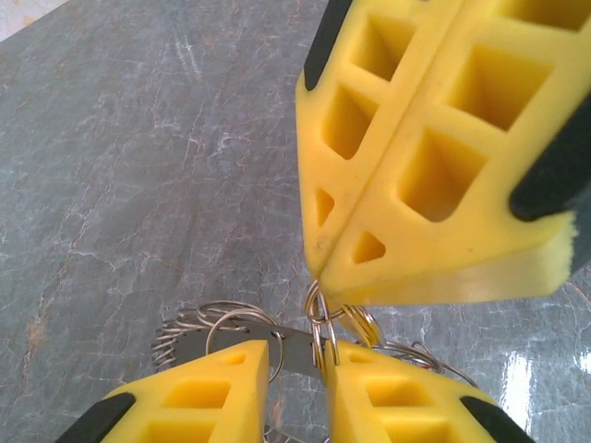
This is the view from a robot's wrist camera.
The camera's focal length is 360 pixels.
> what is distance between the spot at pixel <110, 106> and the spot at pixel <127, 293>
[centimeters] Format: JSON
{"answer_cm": 22.4}
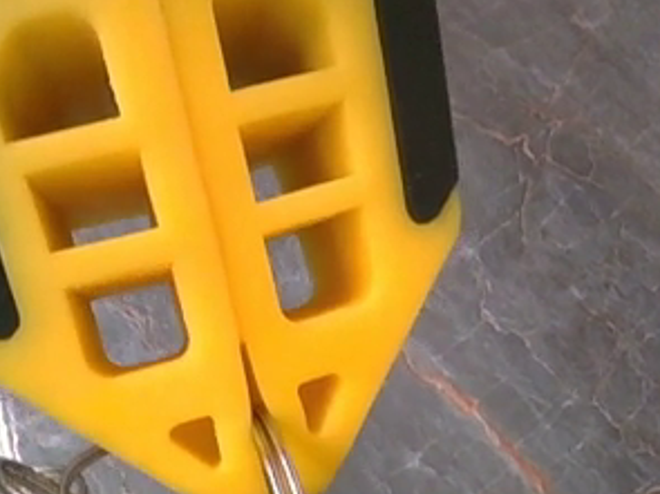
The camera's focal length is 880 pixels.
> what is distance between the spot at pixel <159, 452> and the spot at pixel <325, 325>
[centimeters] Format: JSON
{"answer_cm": 2.1}
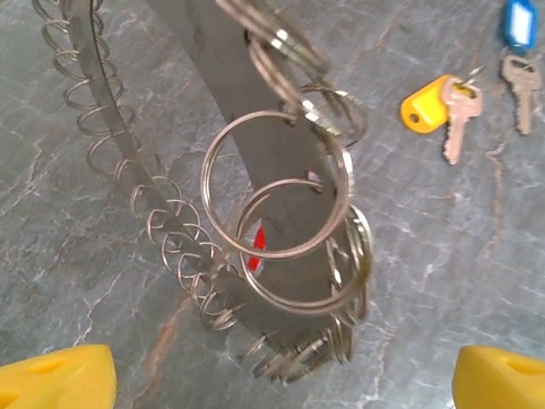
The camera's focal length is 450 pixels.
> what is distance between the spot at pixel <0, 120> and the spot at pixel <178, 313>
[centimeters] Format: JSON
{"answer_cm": 12.2}
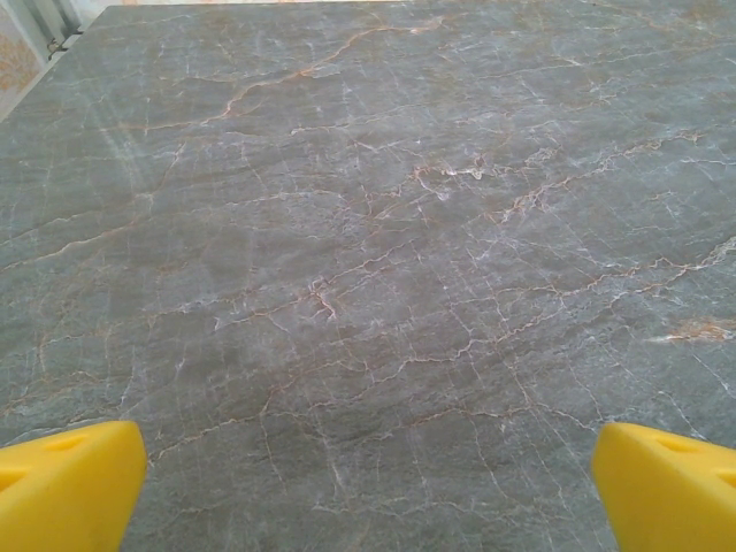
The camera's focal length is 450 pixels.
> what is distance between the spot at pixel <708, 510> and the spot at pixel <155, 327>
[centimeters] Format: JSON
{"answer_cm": 18.7}
